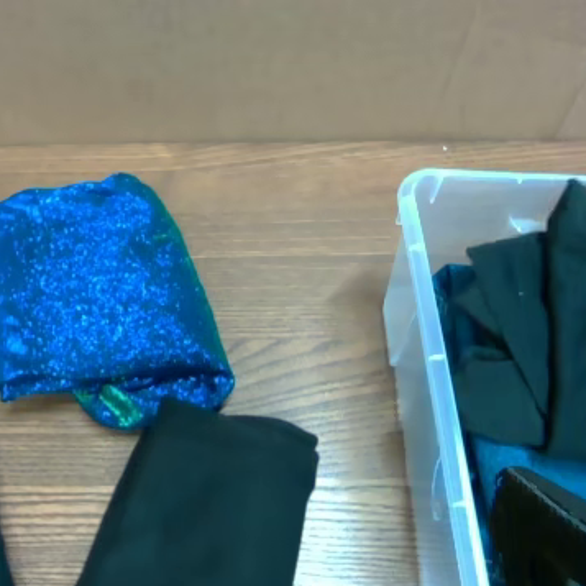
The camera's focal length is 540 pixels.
**For alignment with the container at x=465, y=207, is a rightward move of the end effector required?**
yes

**Is the sparkly blue garment at x=104, y=330 less than 60 cm away from the gripper tips or not?**
yes

**Does reaching the long black garment at x=585, y=296 mean moving the hand left or right? Use a full sentence.**
With respect to the fingers, the long black garment at x=585, y=296 is located on the right.

